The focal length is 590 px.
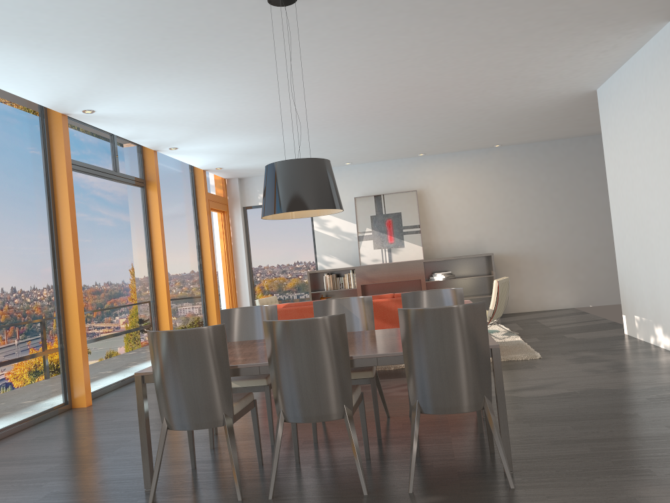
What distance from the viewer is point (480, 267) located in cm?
1100

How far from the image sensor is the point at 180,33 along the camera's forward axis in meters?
4.56

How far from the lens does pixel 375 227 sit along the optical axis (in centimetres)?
1119

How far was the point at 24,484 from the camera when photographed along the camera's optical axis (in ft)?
12.8

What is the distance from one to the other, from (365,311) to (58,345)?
353 cm

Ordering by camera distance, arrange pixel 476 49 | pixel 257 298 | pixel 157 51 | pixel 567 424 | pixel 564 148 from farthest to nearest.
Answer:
pixel 257 298, pixel 564 148, pixel 476 49, pixel 157 51, pixel 567 424

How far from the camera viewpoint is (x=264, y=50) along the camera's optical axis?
16.7ft

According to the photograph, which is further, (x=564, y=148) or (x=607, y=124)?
(x=564, y=148)

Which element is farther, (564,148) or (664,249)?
(564,148)

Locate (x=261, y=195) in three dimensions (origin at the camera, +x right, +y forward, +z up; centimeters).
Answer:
(-147, 1177, 112)

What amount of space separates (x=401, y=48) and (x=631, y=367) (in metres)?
3.68

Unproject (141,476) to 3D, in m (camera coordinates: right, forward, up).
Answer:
(-1.25, 3.83, -1.46)

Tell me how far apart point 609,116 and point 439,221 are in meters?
4.42

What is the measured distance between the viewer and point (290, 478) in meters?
3.51

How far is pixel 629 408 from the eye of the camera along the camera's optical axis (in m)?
4.24

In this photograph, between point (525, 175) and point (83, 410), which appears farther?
point (525, 175)

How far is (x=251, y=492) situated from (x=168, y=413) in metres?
0.65

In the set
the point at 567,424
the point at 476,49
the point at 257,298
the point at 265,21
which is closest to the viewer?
the point at 567,424

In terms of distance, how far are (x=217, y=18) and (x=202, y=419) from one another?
287 centimetres

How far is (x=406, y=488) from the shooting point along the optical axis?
10.5 feet

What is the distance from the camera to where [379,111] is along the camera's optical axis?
7551 millimetres

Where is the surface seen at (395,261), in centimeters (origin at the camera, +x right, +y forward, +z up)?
(114, 1101, -19)

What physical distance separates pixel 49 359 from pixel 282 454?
10.7 feet
